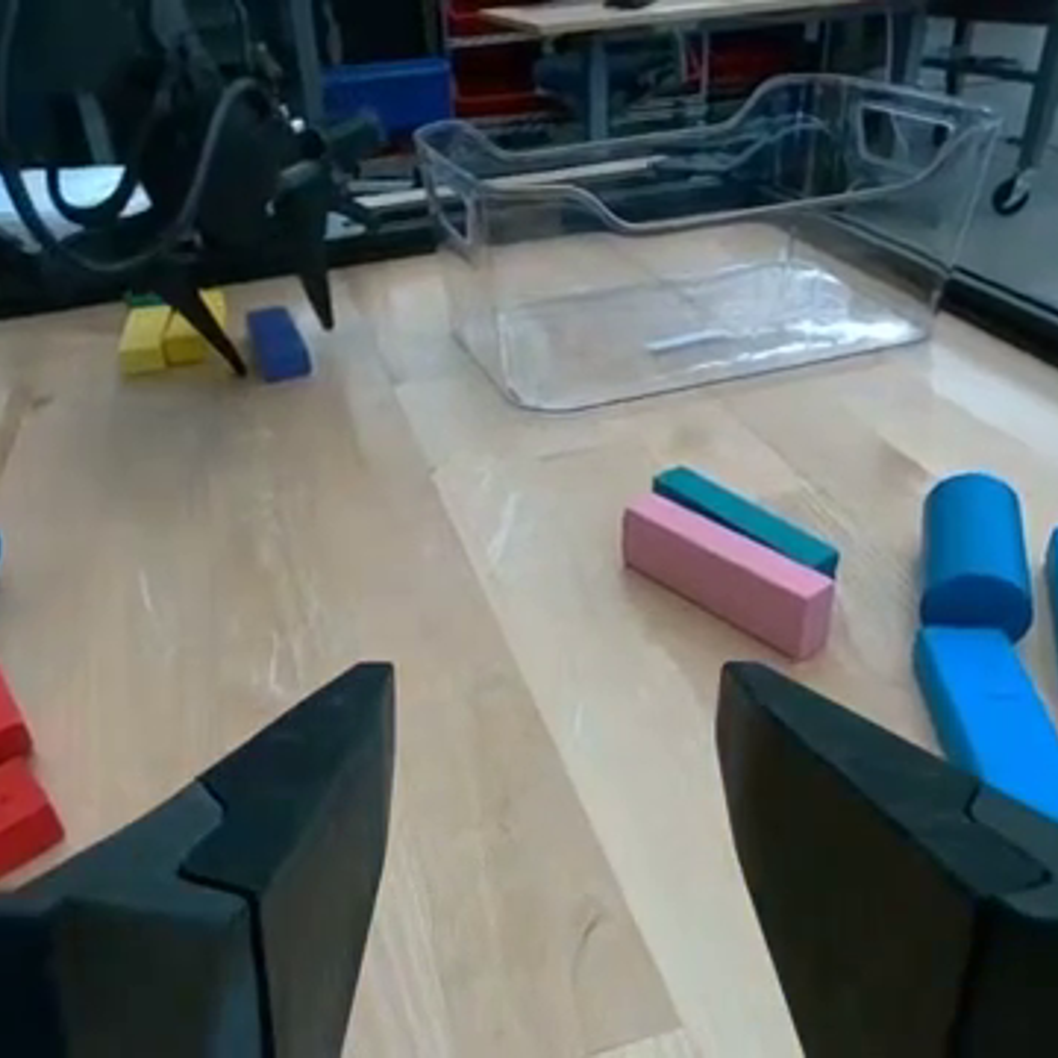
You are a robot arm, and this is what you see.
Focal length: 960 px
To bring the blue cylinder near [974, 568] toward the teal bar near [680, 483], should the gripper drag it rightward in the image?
no
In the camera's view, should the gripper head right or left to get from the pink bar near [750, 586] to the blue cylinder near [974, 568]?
right
